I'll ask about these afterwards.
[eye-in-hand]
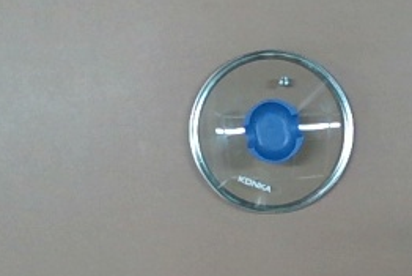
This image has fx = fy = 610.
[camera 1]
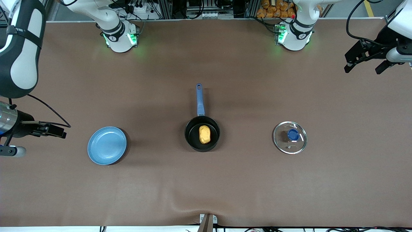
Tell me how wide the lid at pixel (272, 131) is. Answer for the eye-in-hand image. 17.4 centimeters
